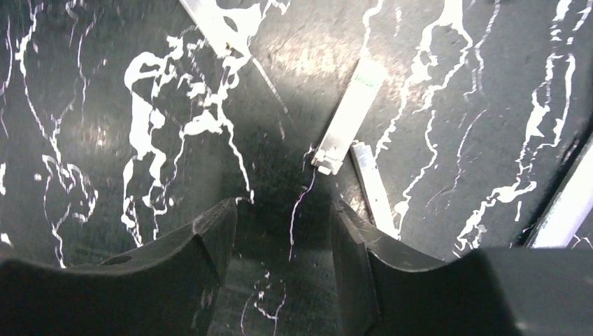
estimated 3D distance, the surface at [549, 119] to the surface at [147, 120]:
20 centimetres.
lens-to-slim silvery metal plug near [347, 115] distance:
14 centimetres.
depth to the surface at [456, 56]:
15 centimetres.
the surface at [371, 304]–the slim silvery metal plug near [347, 115] distance:
10 centimetres.
viewer distance to the surface at [530, 127]:
15 centimetres.
